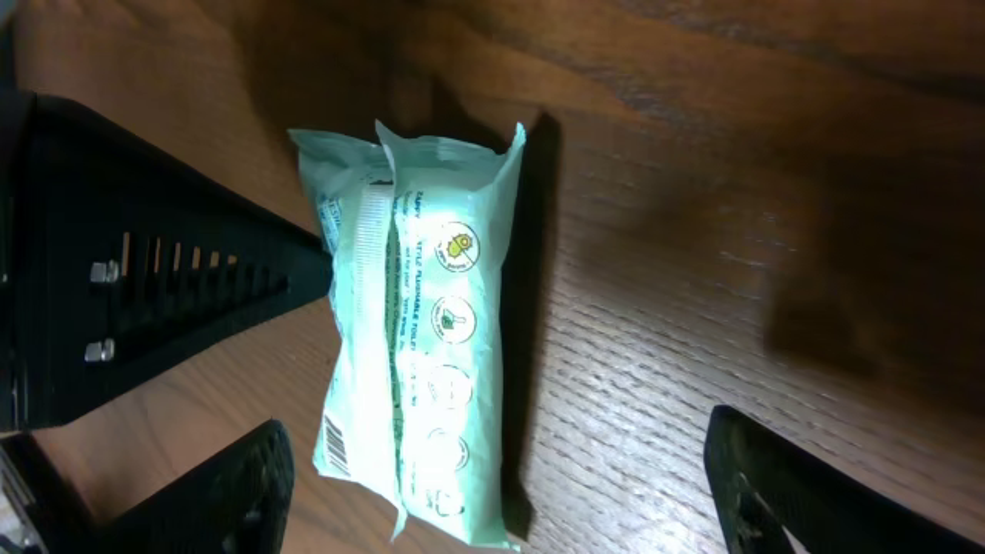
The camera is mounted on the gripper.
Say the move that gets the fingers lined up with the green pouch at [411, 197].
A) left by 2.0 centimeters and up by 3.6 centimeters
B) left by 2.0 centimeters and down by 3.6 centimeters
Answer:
A) left by 2.0 centimeters and up by 3.6 centimeters
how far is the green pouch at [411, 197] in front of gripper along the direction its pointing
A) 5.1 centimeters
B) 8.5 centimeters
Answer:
A) 5.1 centimeters
